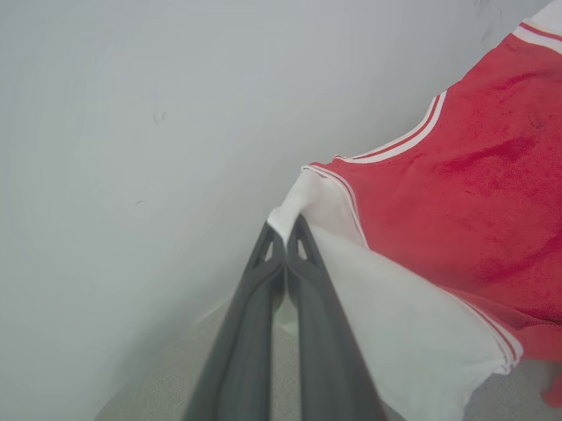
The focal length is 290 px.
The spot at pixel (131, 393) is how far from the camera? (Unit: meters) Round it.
roughly 0.42 m
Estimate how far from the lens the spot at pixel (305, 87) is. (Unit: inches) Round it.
roughly 18 in
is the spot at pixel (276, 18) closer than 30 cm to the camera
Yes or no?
no
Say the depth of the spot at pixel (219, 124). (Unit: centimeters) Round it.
roughly 45 cm
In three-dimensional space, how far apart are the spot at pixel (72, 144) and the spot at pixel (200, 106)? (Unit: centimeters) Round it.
roughly 18 cm
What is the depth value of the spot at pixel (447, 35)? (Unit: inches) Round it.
roughly 20 in
